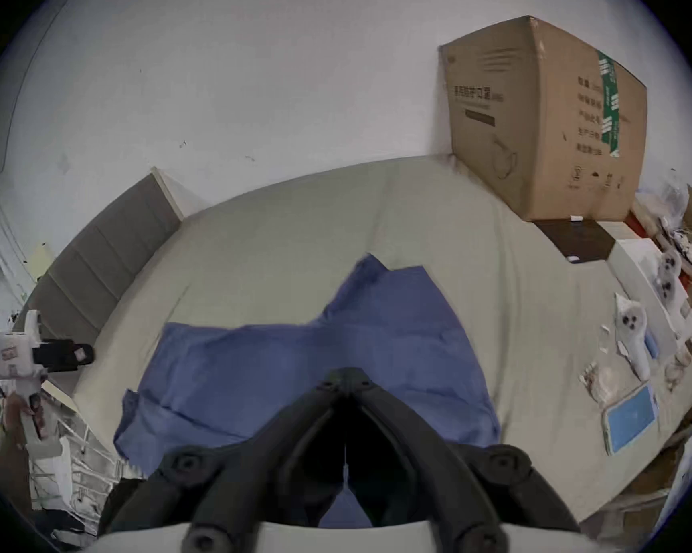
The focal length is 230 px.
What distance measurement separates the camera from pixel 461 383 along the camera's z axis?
0.241 meters

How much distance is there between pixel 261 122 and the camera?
81.4cm

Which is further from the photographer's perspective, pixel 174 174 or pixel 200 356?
pixel 174 174

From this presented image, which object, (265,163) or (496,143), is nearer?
(496,143)

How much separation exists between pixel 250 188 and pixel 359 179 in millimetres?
598

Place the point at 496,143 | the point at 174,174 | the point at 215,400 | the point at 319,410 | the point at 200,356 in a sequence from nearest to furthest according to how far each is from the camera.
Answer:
the point at 319,410 < the point at 215,400 < the point at 200,356 < the point at 496,143 < the point at 174,174

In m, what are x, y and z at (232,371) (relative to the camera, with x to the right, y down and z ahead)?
(-0.180, 0.150, 0.313)

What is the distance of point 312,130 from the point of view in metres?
0.850

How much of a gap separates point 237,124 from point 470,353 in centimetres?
116.7

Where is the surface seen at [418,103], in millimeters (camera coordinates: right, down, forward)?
(304, -723, 742)

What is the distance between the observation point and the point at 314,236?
563 mm

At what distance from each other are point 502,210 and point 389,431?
622 mm

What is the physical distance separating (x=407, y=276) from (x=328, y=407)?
0.341 m

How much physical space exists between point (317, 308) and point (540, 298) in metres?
0.396

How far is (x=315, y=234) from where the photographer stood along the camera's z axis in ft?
1.877

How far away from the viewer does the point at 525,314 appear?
28.7 centimetres

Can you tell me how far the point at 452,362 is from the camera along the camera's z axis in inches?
10.43

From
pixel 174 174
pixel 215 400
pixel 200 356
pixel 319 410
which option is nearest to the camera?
pixel 319 410

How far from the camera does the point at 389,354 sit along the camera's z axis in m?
0.291

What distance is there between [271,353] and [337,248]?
273 millimetres

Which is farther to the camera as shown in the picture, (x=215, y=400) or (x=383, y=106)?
(x=383, y=106)

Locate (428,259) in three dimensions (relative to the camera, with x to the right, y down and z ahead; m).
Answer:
(0.159, -0.033, 0.420)

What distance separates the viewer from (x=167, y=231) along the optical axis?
1.001 metres
